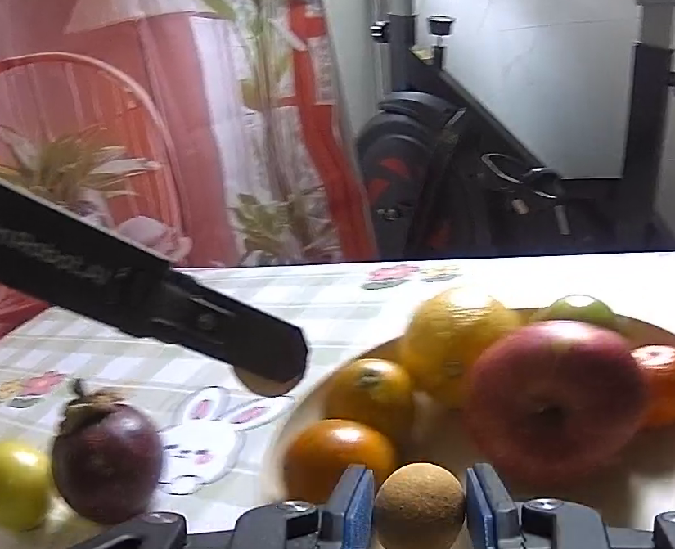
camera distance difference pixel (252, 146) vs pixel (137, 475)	32.4 inches
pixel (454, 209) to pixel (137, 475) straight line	42.9 inches
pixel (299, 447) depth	8.7 inches
